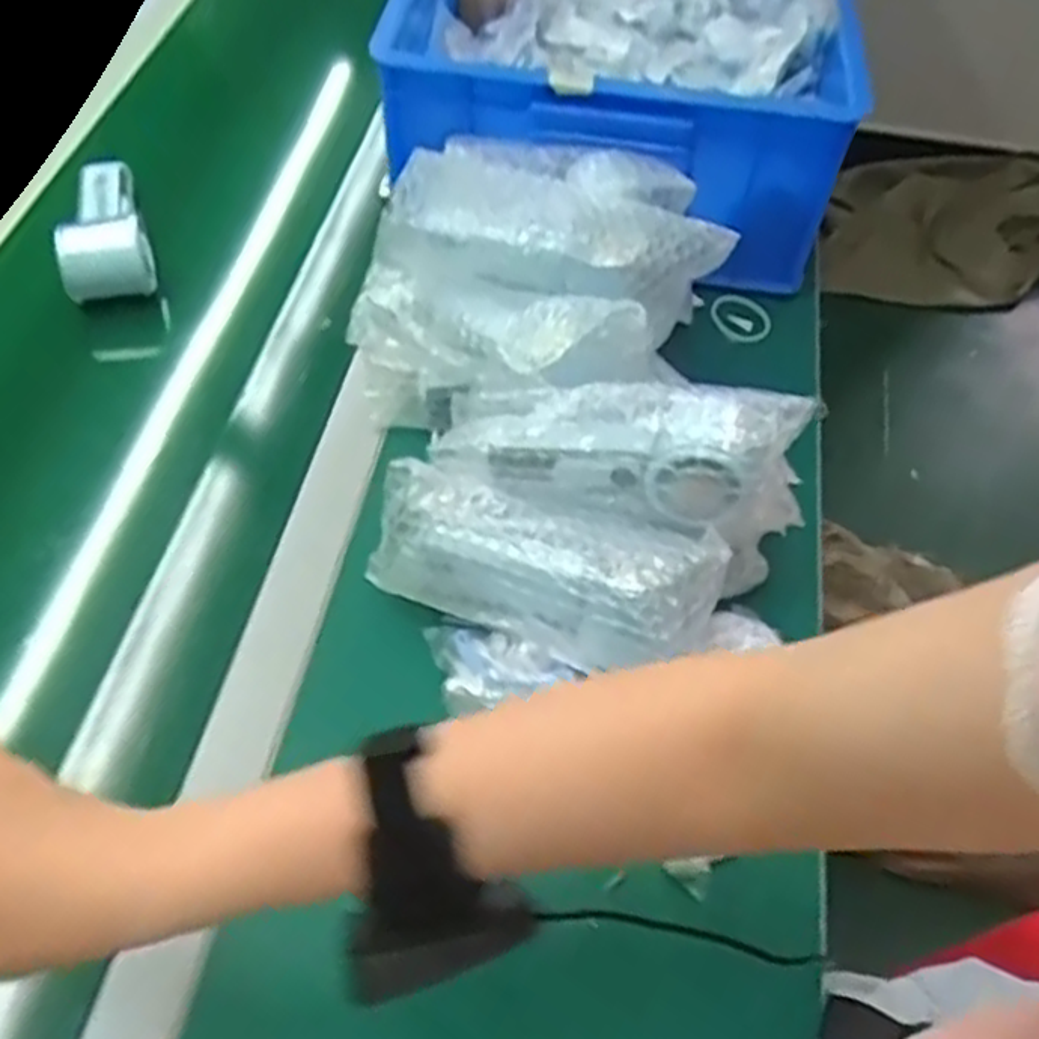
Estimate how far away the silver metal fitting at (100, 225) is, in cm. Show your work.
Edge pixels: (85, 164), (119, 297)
Physical size ≈ 10.4 cm
Size in pixels = √((119 − 85)² + (297 − 164)²) = 137 px
Focal length ≈ 1030 px
Distance = focal length × physical size / size in pixels = 1030 × 10.4 / 137 = 78.2 cm
